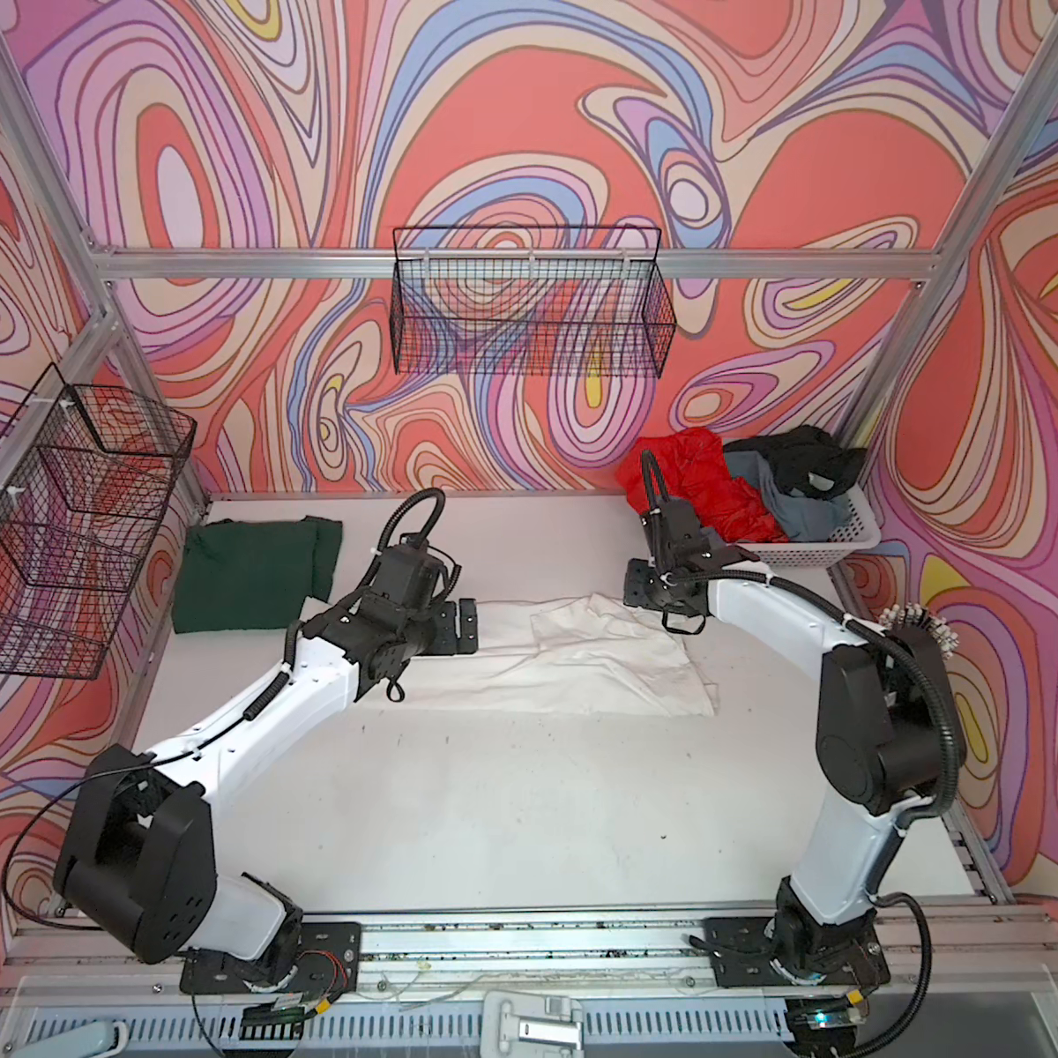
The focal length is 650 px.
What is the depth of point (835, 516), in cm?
111.5
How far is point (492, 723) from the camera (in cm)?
94.8
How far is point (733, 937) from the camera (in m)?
0.754
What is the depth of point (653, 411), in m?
1.162
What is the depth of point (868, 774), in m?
0.504
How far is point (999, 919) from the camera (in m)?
0.786
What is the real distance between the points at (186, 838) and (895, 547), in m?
1.083
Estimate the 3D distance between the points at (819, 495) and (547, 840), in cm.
75.3
